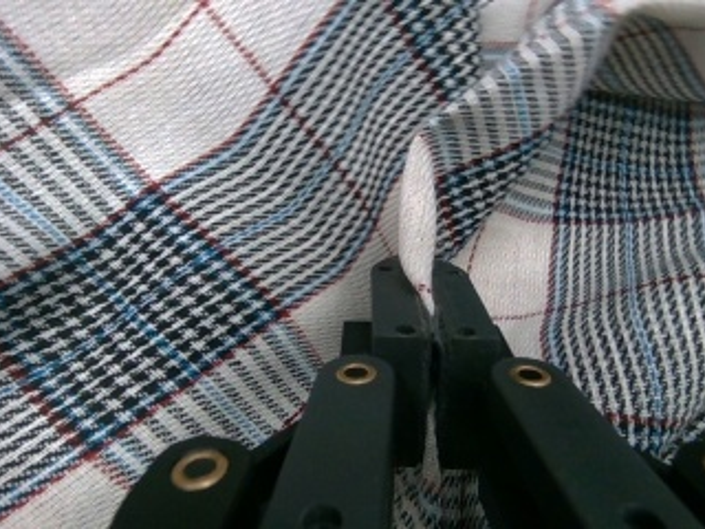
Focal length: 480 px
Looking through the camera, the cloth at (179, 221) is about 11.5 cm away.
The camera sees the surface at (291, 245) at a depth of 12.4 cm.
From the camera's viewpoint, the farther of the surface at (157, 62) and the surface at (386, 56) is the surface at (386, 56).
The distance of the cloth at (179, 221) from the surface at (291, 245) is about 2.8 cm.
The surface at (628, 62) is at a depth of 14.0 cm.
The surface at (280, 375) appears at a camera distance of 11.7 cm.
